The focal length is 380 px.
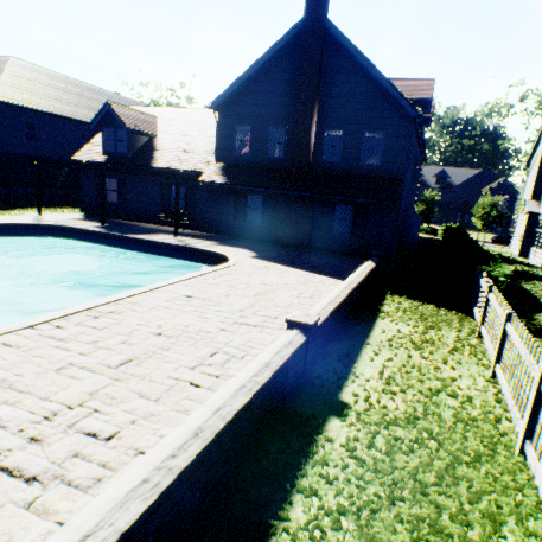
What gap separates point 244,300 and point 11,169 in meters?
28.1

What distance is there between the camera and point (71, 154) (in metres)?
33.8

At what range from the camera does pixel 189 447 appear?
10.1 feet

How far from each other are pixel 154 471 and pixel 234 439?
1.19 metres

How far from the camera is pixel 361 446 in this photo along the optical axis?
460 centimetres

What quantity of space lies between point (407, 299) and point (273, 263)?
5.63 meters

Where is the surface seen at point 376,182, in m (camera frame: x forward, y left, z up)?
(18.23, -5.11, 4.27)

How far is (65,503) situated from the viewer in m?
3.42

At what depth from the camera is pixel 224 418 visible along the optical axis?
11.6ft

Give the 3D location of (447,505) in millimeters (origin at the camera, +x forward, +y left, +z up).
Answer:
(3681, -1788, -2373)

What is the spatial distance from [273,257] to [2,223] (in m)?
13.2

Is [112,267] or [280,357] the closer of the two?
[280,357]

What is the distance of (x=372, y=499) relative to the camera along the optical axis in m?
3.72

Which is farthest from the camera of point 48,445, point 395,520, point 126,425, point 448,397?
point 448,397

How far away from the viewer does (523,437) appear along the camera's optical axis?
4500 mm

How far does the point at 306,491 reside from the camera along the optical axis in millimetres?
3729

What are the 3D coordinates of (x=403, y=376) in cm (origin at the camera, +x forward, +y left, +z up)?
(641, -231, -183)

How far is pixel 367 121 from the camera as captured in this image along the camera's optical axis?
1827cm

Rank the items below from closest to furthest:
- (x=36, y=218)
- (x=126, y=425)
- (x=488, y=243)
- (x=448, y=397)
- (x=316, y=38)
(x=126, y=425) < (x=448, y=397) < (x=316, y=38) < (x=36, y=218) < (x=488, y=243)

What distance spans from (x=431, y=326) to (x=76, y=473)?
836 cm

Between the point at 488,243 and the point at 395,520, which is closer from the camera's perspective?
the point at 395,520

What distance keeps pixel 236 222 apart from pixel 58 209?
1351 centimetres

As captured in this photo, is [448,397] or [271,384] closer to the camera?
[271,384]
